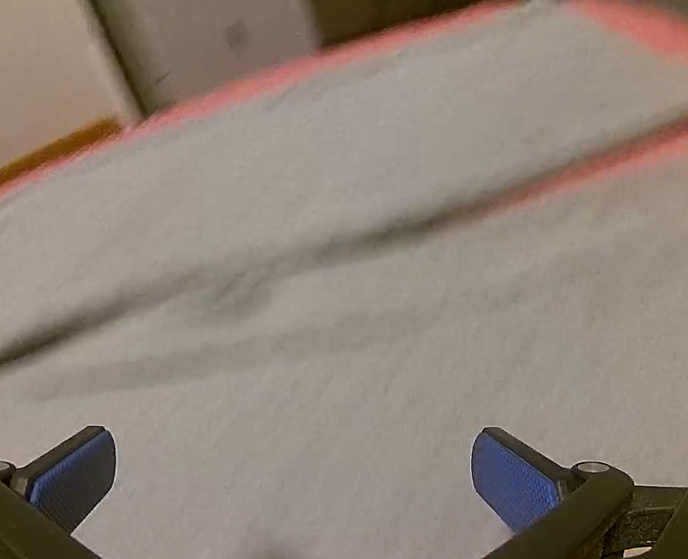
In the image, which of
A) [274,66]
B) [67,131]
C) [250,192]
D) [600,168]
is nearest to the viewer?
[600,168]

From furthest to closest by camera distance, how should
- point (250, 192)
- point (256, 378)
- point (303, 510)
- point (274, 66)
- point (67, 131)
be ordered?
point (67, 131), point (274, 66), point (250, 192), point (256, 378), point (303, 510)

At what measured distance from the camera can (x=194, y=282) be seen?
0.35 m

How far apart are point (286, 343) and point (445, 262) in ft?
0.33

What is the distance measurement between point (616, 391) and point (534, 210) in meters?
0.14

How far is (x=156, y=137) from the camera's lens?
0.52 metres

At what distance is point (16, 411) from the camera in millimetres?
298

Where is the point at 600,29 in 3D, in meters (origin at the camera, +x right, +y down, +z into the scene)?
(0.254, -0.244, 0.488)

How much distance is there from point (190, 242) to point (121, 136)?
23.8cm

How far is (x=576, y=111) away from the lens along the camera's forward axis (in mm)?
401

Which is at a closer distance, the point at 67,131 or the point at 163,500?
the point at 163,500

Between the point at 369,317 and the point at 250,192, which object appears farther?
the point at 250,192

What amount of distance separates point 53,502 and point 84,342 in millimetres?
267

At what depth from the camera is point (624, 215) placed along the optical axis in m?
0.32

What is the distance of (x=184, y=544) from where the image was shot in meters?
0.22

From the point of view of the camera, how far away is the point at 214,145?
0.48 meters

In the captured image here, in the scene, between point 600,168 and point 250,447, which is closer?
point 250,447

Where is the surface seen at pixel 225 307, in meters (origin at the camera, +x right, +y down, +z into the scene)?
(-0.069, 0.016, 0.329)

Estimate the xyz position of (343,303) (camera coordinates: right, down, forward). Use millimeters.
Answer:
(0, 13, 316)

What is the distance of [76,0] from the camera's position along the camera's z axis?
1.27 m

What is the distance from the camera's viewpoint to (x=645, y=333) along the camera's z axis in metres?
0.26

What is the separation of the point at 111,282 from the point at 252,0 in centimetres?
116.3

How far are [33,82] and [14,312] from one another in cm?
156.8
